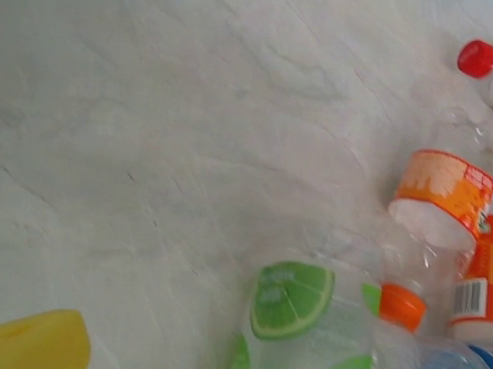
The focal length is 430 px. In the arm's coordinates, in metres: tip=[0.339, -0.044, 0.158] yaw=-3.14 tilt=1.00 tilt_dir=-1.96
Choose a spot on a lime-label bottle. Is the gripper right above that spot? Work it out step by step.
Lime-label bottle: at (296, 354)
Going straight down, the gripper lands at: (149, 352)
Offset right in the picture ≈ 0.047 m
Offset up in the picture ≈ -0.002 m
Picture right, in the arm's axes = (cos(yaw), sin(yaw)) = (cos(-3.14), sin(-3.14)) = (-1.000, -0.002)
Picture up, in the arm's axes = (-sin(yaw), cos(yaw)) = (0.002, -1.000)
Move = offset right × picture right + offset up × picture up = 0.047 × (-1.000, -0.002) + (-0.002) × (0.002, -1.000) = (-0.047, 0.002) m
Goal = tip + move = (0.339, -0.044) + (-0.047, 0.002) = (0.292, -0.042) m
Length of the move = √((-0.047)² + 0.002²) = 0.047 m
Lined up (within 0.02 m)? 0.047 ≥ 0.02, so no
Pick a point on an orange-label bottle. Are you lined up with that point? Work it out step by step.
Orange-label bottle: at (445, 192)
Going straight down, the gripper lands at: (149, 352)
Offset right in the picture ≈ 0.153 m
Offset up in the picture ≈ 0.092 m
Picture right, in the arm's axes = (cos(yaw), sin(yaw)) = (cos(-3.14), sin(-3.14)) = (-1.000, -0.002)
Picture up, in the arm's axes = (-sin(yaw), cos(yaw)) = (0.002, -1.000)
Move = offset right × picture right + offset up × picture up = 0.153 × (-1.000, -0.002) + 0.092 × (0.002, -1.000) = (-0.153, -0.092) m
Goal = tip + move = (0.339, -0.044) + (-0.153, -0.092) = (0.186, -0.136) m
Length of the move = √((-0.153)² + (-0.092)²) = 0.179 m
Lined up (within 0.02 m)? 0.179 ≥ 0.02, so no
